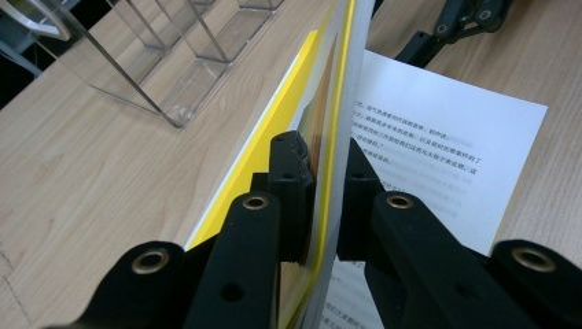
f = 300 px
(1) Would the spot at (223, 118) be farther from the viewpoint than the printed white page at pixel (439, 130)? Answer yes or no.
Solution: Yes.
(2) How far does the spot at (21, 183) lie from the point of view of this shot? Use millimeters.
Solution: 299mm.
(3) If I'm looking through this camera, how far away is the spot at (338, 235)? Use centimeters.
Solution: 8.2cm.
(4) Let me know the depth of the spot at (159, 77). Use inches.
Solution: 12.4in.
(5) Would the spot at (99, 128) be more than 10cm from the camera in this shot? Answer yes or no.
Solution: Yes.
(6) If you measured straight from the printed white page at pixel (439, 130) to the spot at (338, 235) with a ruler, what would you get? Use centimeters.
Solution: 11.8cm.
